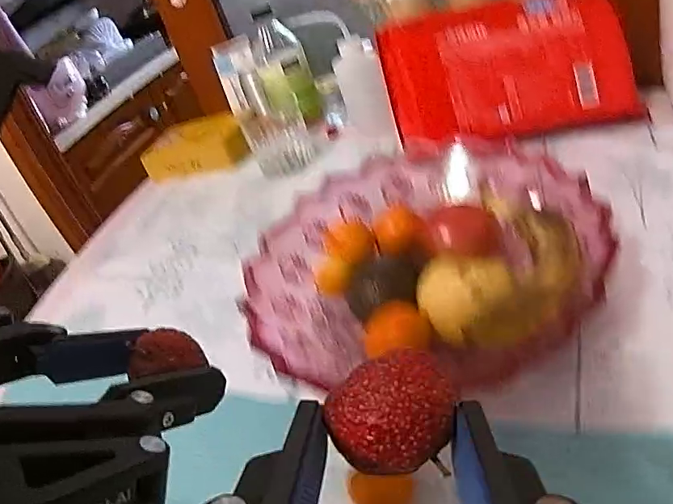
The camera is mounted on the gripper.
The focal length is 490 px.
In the OpenGL convention, where the camera looks down the negative z axis, which object has the more negative z value, the small orange seen at 397,325 or the strawberry seen at 388,416?
Answer:
the small orange
If the strawberry seen at 388,416 and the small orange seen at 397,325 were lined up directly in front of the lens without changing how far each is from it, which would stay fully visible, the small orange seen at 397,325 or the strawberry seen at 388,416?
Answer:
the strawberry
